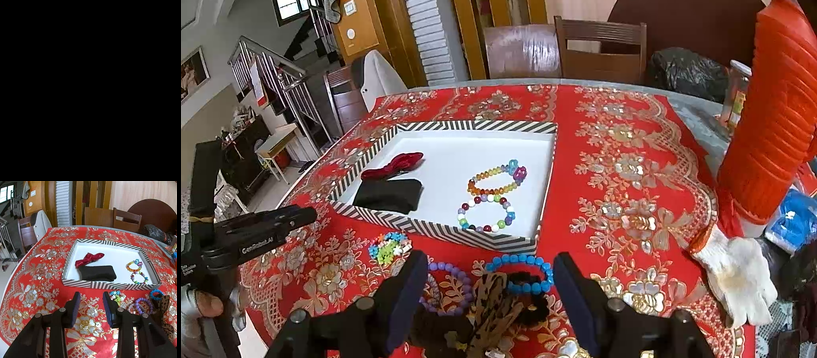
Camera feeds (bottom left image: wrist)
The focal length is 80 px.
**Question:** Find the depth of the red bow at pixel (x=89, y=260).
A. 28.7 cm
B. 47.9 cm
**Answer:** A. 28.7 cm

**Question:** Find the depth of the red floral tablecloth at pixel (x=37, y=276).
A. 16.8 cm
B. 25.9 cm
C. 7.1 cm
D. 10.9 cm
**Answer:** B. 25.9 cm

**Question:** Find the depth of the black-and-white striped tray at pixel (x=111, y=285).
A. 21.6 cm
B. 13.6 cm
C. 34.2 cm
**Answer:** A. 21.6 cm

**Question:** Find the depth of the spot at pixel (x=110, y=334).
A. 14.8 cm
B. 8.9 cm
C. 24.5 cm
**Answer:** A. 14.8 cm

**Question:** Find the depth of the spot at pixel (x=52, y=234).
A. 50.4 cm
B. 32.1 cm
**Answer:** A. 50.4 cm

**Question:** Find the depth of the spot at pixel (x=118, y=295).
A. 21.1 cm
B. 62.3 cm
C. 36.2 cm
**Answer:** A. 21.1 cm

